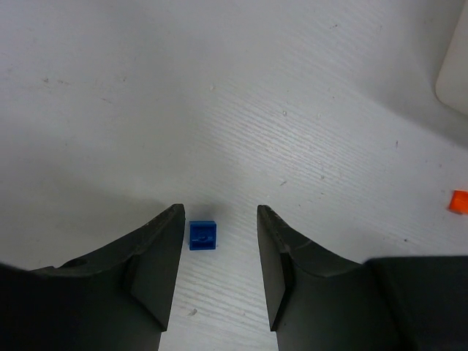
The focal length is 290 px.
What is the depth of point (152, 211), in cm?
17.1
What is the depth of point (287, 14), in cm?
18.1
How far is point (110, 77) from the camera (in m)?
0.161
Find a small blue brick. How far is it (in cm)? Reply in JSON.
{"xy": [202, 229], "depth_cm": 17.3}
